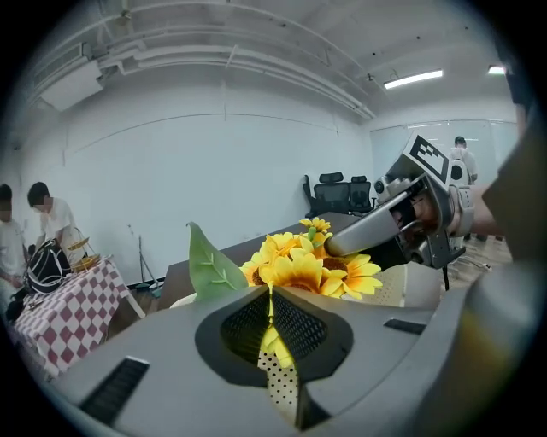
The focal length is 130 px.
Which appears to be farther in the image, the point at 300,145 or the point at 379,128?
the point at 379,128

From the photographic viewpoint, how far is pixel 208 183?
148.2 centimetres

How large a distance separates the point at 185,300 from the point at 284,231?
0.634 m

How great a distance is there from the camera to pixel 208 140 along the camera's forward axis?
136.5 centimetres

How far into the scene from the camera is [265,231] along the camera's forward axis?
1.957 meters

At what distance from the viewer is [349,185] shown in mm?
1553

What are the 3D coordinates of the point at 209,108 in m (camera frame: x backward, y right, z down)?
(-1.262, -0.814, -1.420)

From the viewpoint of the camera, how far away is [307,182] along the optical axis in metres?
2.044

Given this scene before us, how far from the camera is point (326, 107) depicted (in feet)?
6.876

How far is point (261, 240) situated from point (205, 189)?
1205mm

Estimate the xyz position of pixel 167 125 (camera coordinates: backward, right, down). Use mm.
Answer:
(-1084, -1262, -1129)

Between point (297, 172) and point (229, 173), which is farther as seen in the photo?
point (297, 172)

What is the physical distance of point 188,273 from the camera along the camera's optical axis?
451 mm

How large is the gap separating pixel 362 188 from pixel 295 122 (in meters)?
1.840

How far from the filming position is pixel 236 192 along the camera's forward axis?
1.658 meters

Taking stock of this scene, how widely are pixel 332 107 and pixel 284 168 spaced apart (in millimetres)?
2043

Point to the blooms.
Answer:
(302, 268)

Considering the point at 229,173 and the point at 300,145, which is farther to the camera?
the point at 300,145
